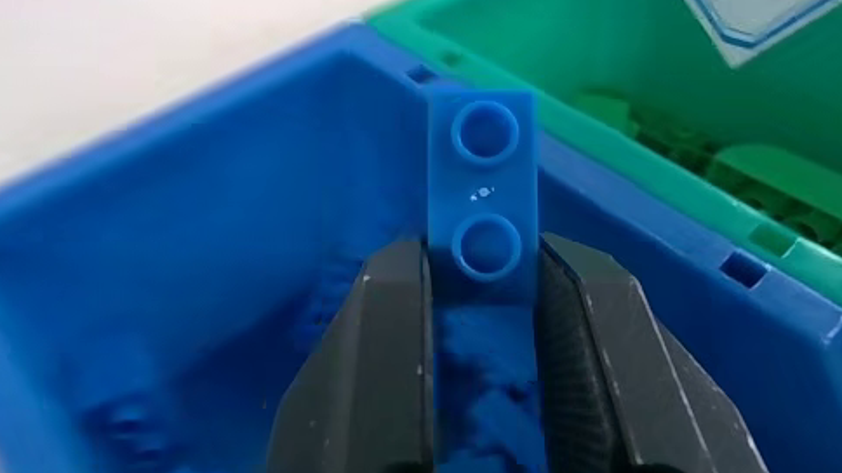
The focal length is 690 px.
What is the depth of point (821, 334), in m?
0.113
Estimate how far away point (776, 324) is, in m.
0.117
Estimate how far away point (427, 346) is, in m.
0.069
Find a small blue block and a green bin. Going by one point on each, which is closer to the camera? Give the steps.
Small blue block: pixel (481, 214), depth: about 9.0 cm
Green bin: pixel (759, 157), depth: about 21.8 cm
Comparison: 9.0 < 21.8
Closer: small blue block
